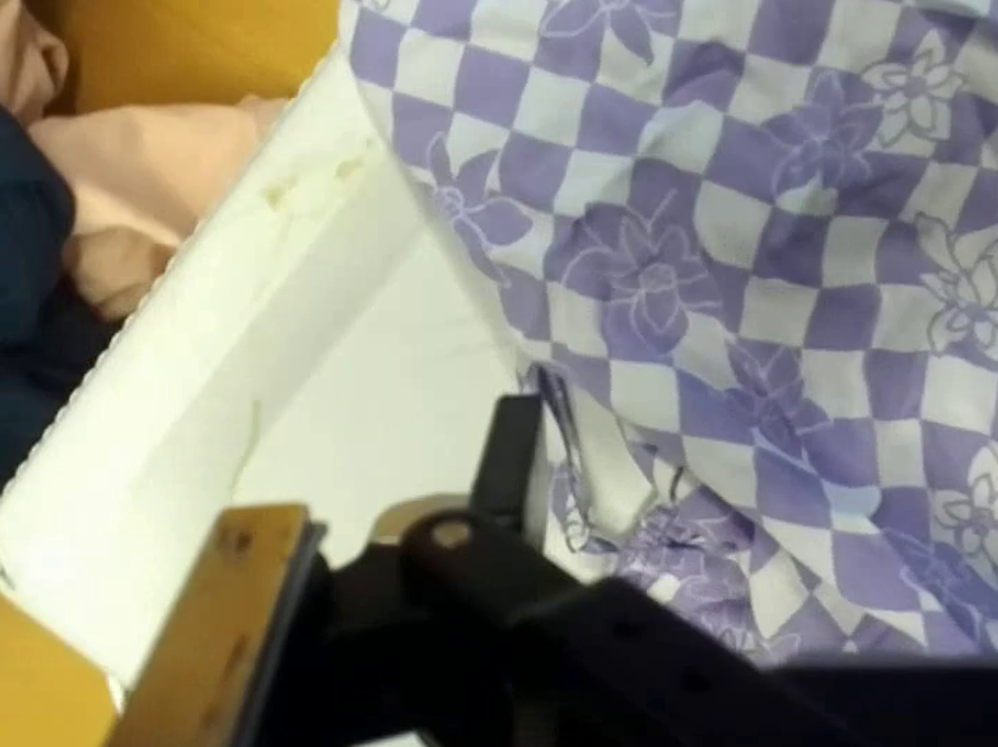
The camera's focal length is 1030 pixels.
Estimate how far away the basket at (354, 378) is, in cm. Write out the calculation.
Physical size: about 14.1 cm
Edges: (100, 668), (432, 224)
Apparent size = sqrt((432 - 100)^2 + (668 - 224)^2) = 554 px
Depth = focal length * physical size / apparent size = 1030 * 14.1 / 554 = 26.2 cm
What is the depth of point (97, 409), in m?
0.25
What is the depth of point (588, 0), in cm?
23.1
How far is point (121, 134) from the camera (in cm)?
34.7
